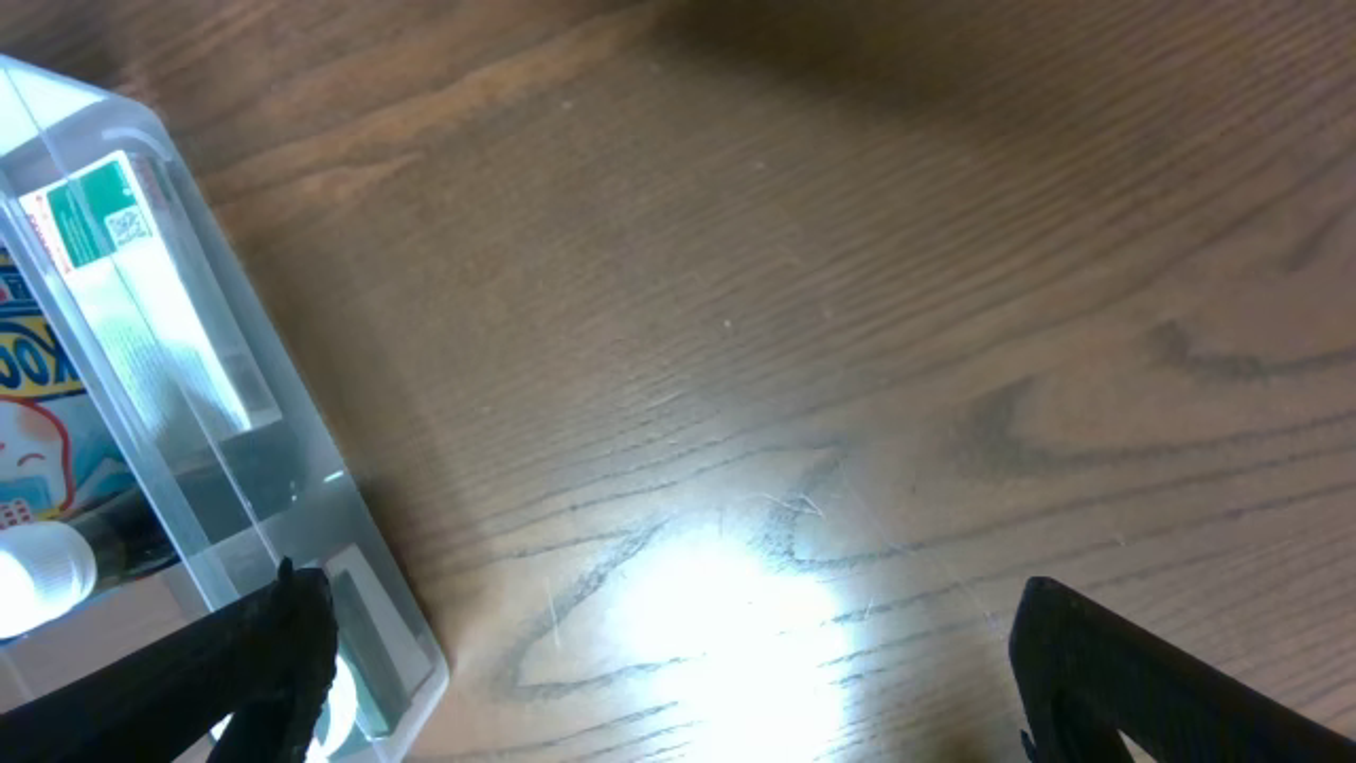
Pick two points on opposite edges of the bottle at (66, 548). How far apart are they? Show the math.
Real size ≈ 2.6 cm
Edges: (54, 522), (89, 596)
Apparent size = √((89 − 54)² + (596 − 522)²) = 82 px
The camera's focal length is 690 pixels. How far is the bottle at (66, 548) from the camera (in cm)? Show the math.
Depth = focal length × real size ÷ apparent size = 690 × 2.6 ÷ 82 = 21.9 cm
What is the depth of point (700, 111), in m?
0.267
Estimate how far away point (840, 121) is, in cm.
26.2
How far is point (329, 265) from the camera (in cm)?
29.2
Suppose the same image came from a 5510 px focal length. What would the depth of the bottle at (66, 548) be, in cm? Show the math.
Depth = focal length × real size ÷ apparent size = 5510 × 2.6 ÷ 82 = 174.7 cm
